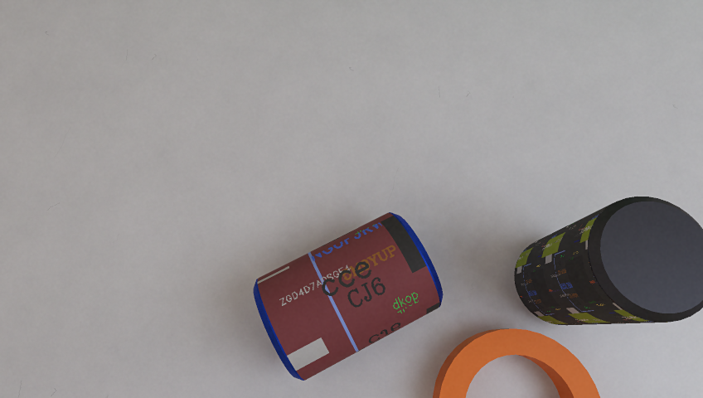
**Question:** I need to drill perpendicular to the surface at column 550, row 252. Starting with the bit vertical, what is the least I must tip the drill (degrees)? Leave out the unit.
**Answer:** 90

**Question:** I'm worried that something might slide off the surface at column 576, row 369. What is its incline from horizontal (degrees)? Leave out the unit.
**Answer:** 0

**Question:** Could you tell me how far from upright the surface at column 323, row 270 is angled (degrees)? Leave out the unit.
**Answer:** 63

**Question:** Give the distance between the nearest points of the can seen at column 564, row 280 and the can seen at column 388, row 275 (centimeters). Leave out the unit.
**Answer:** 6.4

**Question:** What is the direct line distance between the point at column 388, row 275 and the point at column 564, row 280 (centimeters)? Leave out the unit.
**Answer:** 10.4

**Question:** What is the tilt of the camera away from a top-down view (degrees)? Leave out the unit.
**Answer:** 16

